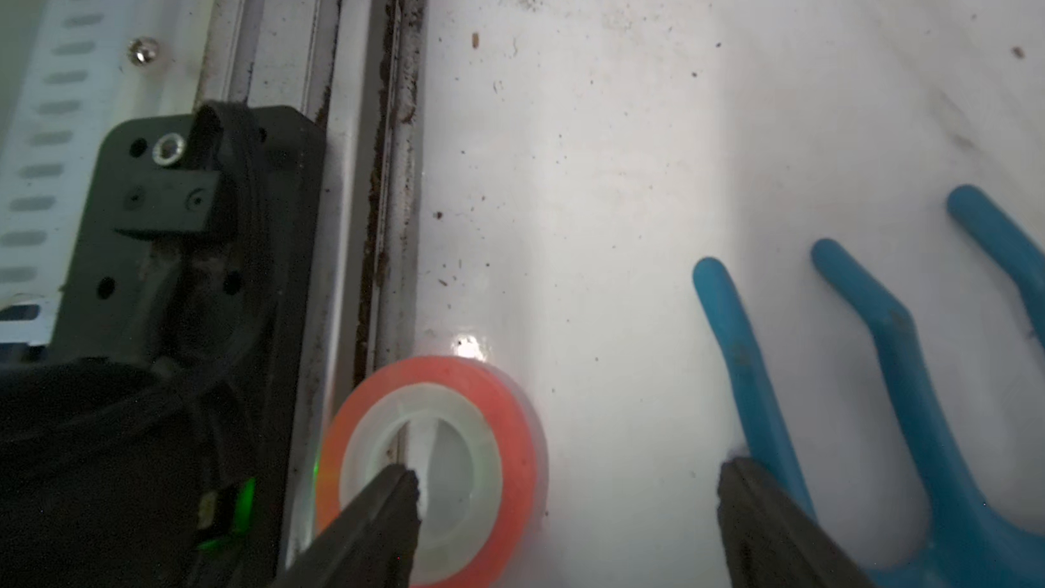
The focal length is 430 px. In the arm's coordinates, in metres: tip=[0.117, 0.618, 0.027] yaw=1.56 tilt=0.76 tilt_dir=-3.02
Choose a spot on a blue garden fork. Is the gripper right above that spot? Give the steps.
Blue garden fork: at (987, 576)
Spot straight below the gripper: (569, 477)
Offset right in the image ≈ 0.079 m
Offset up in the image ≈ -0.012 m
Image right, in the arm's axes = (cos(yaw), sin(yaw)) = (cos(1.56), sin(1.56)) = (0.011, 1.000)
Image up, in the arm's axes = (-sin(yaw), cos(yaw)) = (-1.000, 0.011)
Move = offset right · image right + offset up · image up = 0.079 · (0.011, 1.000) + (-0.012) · (-1.000, 0.011) = (0.013, 0.079) m
Goal = tip + move = (0.117, 0.618) + (0.013, 0.079) = (0.130, 0.697) m
Distance to move = √(0.013² + 0.079²) = 0.080 m
Lined up (within 0.02 m)? 0.080 ≥ 0.02, so no
